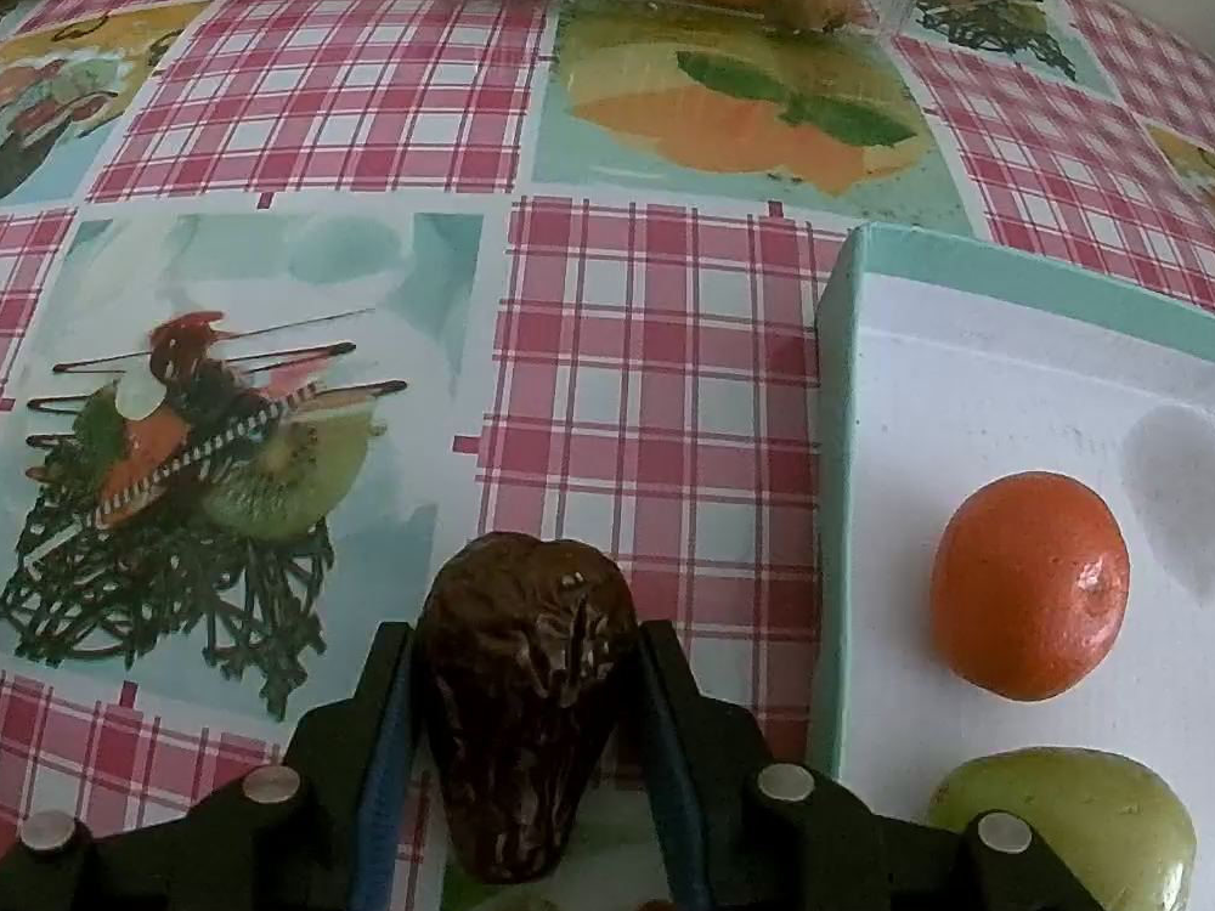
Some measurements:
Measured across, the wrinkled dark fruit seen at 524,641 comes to 1.2in.
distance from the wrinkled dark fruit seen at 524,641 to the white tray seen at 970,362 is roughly 4.6in
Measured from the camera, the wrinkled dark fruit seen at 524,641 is 3.9in away.
